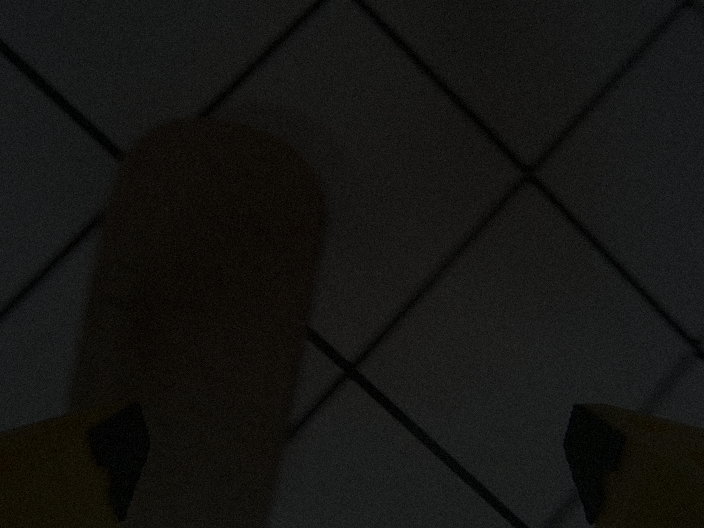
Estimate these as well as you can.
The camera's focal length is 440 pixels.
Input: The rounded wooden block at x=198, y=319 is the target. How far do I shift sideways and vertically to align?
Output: Left 1.8 in / up 0.1 in.
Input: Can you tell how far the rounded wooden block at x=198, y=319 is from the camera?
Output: 4.9 in.
